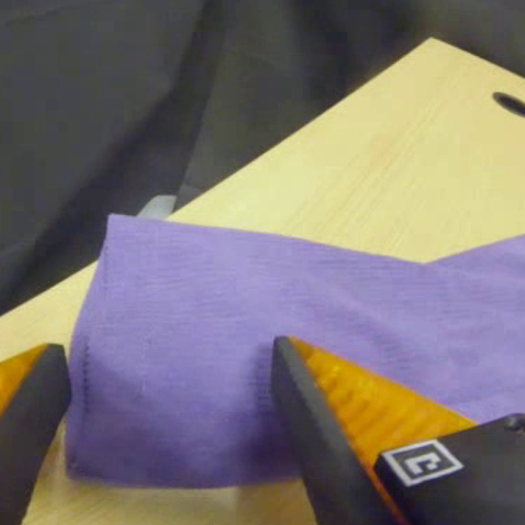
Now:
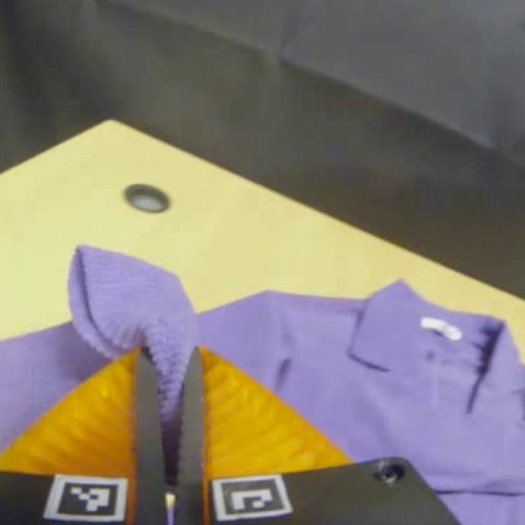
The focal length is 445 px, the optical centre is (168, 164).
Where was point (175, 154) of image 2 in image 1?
[501, 70]
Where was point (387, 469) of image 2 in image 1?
on the gripper
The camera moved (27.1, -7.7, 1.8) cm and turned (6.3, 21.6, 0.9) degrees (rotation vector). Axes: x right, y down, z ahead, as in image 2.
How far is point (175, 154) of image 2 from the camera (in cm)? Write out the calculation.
In image 1: (501, 70)
Lens distortion: too large to triangulate
Depth ~ 68.6 cm
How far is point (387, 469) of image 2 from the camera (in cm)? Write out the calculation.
In image 1: it moves with the camera, so can't triangulate
Depth ~ 6.0 cm
